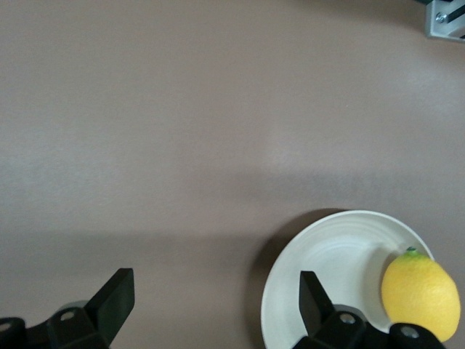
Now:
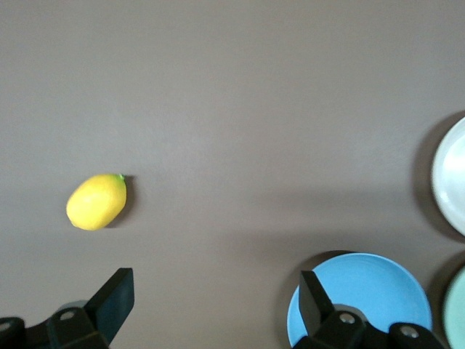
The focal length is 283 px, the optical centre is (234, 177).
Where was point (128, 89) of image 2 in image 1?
out of view
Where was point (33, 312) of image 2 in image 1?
out of view
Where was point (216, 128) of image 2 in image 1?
out of view
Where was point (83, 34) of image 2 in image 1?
out of view
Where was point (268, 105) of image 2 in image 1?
[26, 199]
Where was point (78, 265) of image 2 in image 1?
out of view
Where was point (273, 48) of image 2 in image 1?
[38, 113]
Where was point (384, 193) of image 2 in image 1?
[202, 328]
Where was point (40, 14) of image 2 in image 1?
out of view
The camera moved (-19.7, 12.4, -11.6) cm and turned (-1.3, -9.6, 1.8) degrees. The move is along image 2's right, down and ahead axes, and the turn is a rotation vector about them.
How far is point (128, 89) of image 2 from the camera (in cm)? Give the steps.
Match in image 1: out of view, so can't triangulate
Depth ~ 40.8 cm
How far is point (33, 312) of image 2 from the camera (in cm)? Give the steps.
Match in image 1: out of view, so can't triangulate
Depth ~ 41.6 cm
